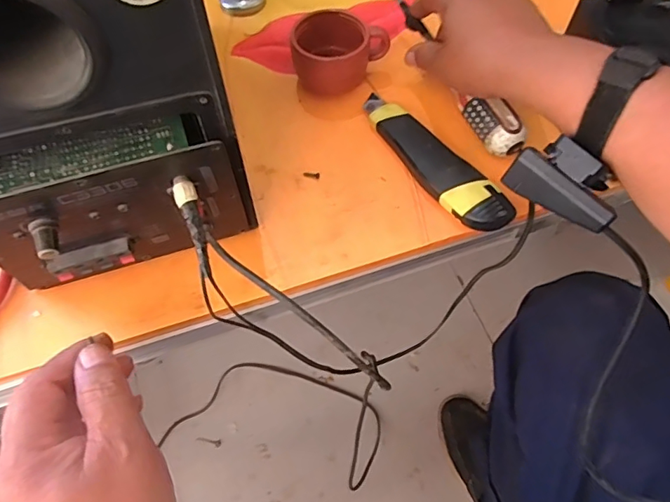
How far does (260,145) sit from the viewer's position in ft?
1.368

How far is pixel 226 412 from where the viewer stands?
83.2 centimetres

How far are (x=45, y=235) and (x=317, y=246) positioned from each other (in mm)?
173

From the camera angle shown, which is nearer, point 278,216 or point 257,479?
point 278,216

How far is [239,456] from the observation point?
791 millimetres

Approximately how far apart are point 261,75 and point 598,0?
12.12 inches

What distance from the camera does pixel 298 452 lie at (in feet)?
2.610

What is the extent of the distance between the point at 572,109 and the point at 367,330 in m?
0.605

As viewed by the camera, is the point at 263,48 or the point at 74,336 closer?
the point at 74,336

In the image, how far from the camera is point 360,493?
76.1cm

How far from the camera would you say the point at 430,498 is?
29.10 inches

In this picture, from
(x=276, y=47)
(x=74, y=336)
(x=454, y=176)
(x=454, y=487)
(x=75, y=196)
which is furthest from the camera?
(x=454, y=487)

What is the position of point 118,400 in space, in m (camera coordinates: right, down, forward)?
(-0.108, 0.074, 0.250)

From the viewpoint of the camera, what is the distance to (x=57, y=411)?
0.247 metres

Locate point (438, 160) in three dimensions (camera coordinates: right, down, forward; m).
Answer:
(0.080, -0.070, 0.388)

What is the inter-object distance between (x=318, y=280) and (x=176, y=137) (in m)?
0.135

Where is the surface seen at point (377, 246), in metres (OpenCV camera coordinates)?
(0.032, -0.003, 0.370)

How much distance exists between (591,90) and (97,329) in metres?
0.349

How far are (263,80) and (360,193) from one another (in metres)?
0.149

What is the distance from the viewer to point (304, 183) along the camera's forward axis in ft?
1.305

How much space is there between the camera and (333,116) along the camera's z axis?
436 mm

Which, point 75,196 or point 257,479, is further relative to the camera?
point 257,479

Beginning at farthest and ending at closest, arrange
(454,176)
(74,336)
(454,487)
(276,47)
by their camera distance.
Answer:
1. (454,487)
2. (276,47)
3. (454,176)
4. (74,336)
